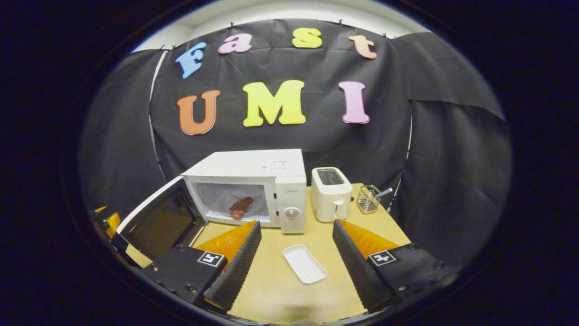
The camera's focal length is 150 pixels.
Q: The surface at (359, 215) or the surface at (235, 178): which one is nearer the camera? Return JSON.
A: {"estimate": "surface at (235, 178)"}
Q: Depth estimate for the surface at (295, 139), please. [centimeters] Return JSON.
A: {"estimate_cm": 84.6}
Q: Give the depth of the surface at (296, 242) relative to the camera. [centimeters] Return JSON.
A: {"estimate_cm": 43.5}
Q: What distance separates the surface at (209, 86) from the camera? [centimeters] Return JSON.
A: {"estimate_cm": 63.8}
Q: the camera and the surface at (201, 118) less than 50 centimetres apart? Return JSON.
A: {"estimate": false}
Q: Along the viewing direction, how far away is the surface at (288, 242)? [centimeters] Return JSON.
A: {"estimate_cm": 43.8}
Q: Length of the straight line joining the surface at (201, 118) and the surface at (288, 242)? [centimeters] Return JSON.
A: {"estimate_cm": 87.3}
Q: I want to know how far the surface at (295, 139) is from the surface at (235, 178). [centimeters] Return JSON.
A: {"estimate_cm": 53.5}
